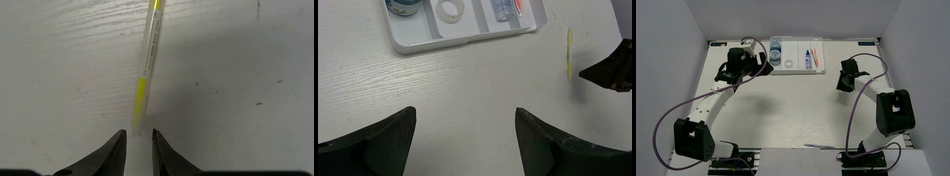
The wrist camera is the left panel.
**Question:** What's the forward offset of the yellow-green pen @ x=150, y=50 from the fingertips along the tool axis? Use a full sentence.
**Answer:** The yellow-green pen @ x=150, y=50 lies ahead of the gripper tips, along the gripper axis, by 5.3 centimetres.

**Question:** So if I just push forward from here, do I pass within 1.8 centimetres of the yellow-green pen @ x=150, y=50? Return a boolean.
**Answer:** False

